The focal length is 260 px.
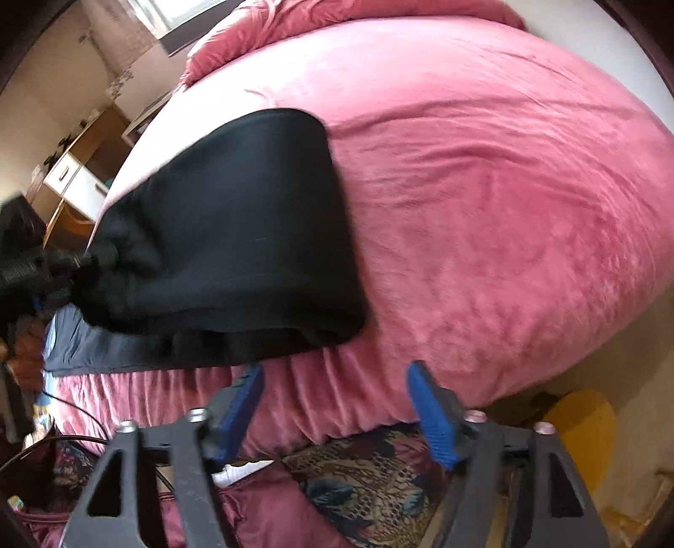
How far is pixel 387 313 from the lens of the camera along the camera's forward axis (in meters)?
0.167

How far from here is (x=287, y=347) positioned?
177mm

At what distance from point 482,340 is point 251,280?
147 millimetres

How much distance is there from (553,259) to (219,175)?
0.263 m

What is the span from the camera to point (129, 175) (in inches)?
17.26

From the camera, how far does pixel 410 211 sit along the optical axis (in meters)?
0.173

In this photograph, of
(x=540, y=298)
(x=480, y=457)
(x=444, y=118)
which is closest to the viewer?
(x=480, y=457)

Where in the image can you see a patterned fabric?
[362, 485]

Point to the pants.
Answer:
[236, 236]

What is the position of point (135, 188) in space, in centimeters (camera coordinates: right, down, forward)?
(-17.8, -9.1, 16.7)

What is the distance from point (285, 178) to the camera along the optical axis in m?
0.162

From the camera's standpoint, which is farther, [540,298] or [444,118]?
[444,118]

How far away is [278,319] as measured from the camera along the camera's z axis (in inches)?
5.79

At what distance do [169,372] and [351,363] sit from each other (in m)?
0.177

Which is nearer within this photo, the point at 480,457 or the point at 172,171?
the point at 480,457

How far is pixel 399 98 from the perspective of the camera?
0.745 feet

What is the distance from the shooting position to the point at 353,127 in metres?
0.221

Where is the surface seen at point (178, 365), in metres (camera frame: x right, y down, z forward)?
(-0.140, 0.065, 0.194)

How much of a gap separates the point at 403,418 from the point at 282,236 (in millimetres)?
141
